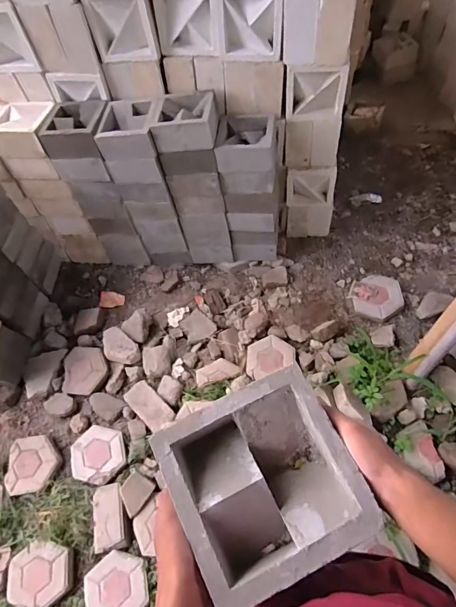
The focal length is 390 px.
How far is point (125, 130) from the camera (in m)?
1.363
